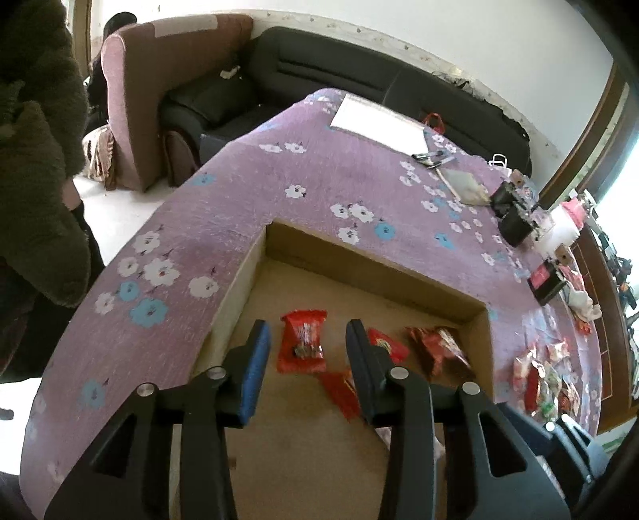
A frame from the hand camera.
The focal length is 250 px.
How far is the surface at <165, 121> from me, looking through this camera? A rough figure will do. Don't use digits. Answer: eighty-six centimetres
How far is the purple flowered tablecloth at <247, 192> from me, looking through this camera? A rough figure will do. Don't use digits. Answer: twenty-two centimetres
How far is the white sheet at <380, 120> from me, looking through this camera? A rough figure will do. Don't use digits. Answer: forty-one centimetres
How far is the surface at <453, 367> from me, looking through this camera? A rough figure will do. Don't use digits. Answer: fifteen centimetres
How far is the small red candy packet at <304, 346> from me, looking through this camera? A rough figure will do. Don't use digits. Answer: fifteen centimetres
How far is the black sofa at <359, 64> from me, looking through this camera? A rough figure will do. Don't use digits. Answer: ninety-seven centimetres
how about the surface at <191, 327>, is it farther than 6 centimetres from the camera Answer: yes
Seen from the camera, which is farther off, the surface at <358, 91> or the surface at <213, 277>? Answer: the surface at <358, 91>
